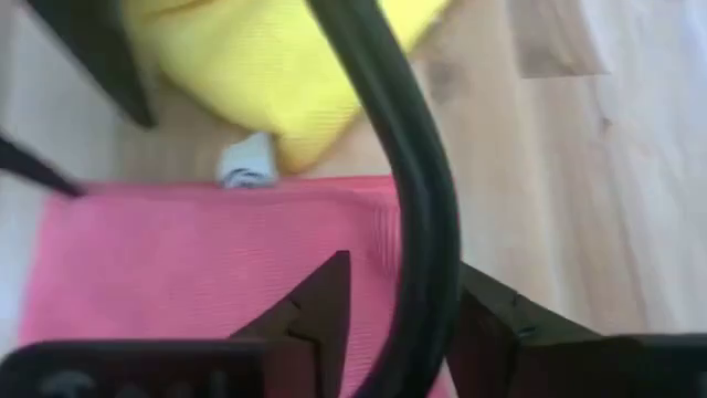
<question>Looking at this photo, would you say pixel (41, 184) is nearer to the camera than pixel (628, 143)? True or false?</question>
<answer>true</answer>
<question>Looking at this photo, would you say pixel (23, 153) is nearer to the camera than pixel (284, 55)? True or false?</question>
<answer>true</answer>
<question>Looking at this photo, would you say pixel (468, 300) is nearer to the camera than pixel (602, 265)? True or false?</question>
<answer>true</answer>
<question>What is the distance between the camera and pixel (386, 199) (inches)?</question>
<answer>5.6</answer>
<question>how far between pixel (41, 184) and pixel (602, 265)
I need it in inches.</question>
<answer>8.3</answer>
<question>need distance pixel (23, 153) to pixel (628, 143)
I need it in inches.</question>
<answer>9.0</answer>
